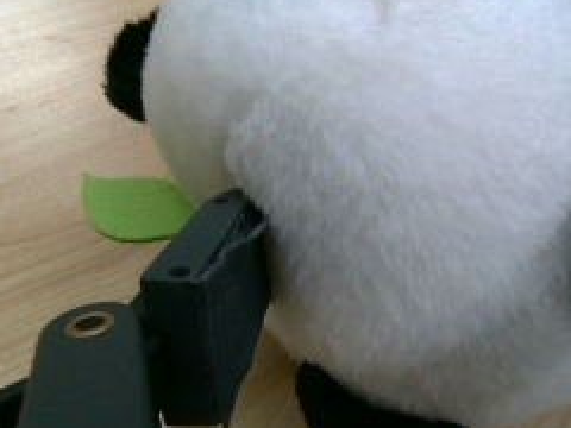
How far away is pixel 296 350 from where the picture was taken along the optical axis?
0.104 m

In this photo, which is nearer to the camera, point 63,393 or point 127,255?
point 63,393

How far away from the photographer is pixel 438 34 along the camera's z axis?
0.265 ft

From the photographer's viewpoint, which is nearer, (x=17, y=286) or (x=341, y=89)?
(x=341, y=89)

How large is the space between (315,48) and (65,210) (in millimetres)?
123

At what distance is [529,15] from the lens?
8.2cm

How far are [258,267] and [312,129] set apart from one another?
0.025 meters

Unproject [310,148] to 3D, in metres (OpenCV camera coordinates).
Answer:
(0.004, -0.011, 0.085)

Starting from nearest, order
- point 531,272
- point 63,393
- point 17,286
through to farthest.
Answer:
point 63,393 < point 531,272 < point 17,286

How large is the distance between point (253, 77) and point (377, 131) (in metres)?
0.025

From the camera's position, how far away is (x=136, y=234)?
176mm

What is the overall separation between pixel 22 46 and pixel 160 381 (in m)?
0.195

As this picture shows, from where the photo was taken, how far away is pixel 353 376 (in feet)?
0.303

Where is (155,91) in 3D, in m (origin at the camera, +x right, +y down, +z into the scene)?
(-0.026, -0.025, 0.112)

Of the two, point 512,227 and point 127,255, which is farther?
point 127,255

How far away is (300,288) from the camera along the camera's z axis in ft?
0.304

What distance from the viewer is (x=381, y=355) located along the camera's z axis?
0.088m

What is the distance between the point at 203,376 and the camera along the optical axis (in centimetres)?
7.3

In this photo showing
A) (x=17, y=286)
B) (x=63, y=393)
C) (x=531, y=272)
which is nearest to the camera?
(x=63, y=393)

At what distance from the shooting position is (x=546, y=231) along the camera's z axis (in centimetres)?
8.0

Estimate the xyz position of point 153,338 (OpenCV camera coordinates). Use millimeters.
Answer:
(-17, 17, 72)

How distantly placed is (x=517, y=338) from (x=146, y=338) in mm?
60

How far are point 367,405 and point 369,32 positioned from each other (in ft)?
0.224
